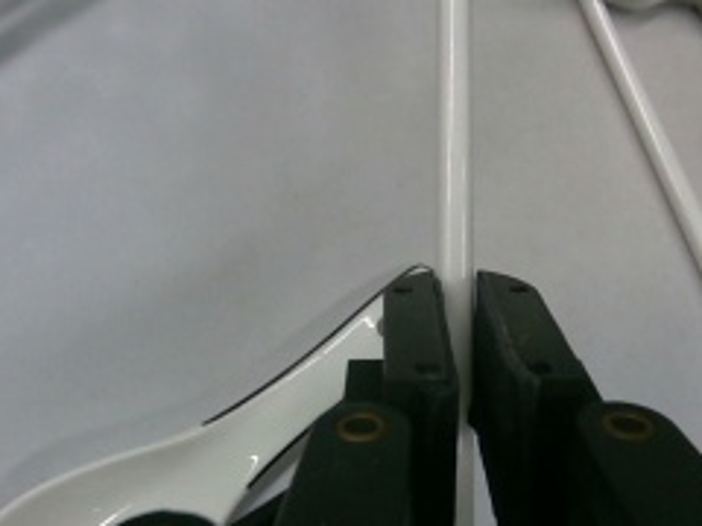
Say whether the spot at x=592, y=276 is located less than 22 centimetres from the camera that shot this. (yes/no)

Yes.

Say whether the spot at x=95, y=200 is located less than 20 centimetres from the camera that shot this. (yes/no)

Yes.

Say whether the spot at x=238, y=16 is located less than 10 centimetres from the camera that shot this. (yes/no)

No.

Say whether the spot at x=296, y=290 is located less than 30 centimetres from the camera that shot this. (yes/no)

Yes.

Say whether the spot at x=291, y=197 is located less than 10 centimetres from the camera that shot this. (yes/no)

No.

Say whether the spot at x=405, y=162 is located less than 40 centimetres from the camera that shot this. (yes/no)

Yes.

